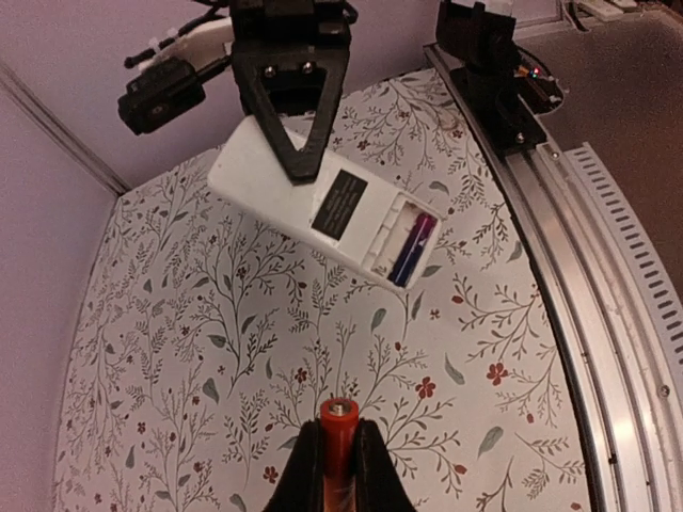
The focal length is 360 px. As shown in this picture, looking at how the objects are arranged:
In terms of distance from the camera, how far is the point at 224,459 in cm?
32.2

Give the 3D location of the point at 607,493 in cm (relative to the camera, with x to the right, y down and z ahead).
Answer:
(21.1, 19.0, 18.6)

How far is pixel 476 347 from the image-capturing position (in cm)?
29.7

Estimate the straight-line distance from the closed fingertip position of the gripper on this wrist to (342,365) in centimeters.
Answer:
25.0

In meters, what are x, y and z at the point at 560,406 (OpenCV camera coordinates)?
(0.181, 0.128, 0.241)

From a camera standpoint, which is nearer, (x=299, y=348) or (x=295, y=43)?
(x=295, y=43)

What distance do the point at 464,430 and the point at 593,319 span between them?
0.491 feet

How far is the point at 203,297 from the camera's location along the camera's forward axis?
0.450 m

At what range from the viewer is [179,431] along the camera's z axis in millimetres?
357

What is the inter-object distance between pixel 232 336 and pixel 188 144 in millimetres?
478

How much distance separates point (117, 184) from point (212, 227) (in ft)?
1.389

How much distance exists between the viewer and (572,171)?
1.128ft

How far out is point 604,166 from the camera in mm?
330

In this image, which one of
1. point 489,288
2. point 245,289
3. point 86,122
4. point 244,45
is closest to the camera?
point 244,45

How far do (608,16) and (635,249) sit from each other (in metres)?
0.507

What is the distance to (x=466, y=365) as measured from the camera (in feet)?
0.958

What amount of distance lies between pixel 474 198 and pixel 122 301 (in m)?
0.537

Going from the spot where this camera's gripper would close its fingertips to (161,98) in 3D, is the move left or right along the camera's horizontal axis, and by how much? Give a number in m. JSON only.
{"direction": "left", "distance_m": 0.108}

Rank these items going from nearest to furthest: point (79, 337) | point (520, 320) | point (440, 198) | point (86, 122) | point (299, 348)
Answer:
point (520, 320) < point (299, 348) < point (440, 198) < point (79, 337) < point (86, 122)

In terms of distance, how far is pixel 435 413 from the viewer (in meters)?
0.280

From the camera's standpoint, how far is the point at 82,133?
632 millimetres

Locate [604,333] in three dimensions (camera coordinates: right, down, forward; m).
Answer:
(0.232, 0.072, 0.254)

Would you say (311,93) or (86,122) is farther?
(86,122)

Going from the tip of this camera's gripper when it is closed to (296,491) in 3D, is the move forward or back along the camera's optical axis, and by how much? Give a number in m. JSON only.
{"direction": "back", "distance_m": 0.032}

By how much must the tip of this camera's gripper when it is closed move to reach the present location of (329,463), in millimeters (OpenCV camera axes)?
(-3, 6, -4)

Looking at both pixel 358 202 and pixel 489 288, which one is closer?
pixel 358 202

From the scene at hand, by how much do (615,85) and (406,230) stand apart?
456 mm
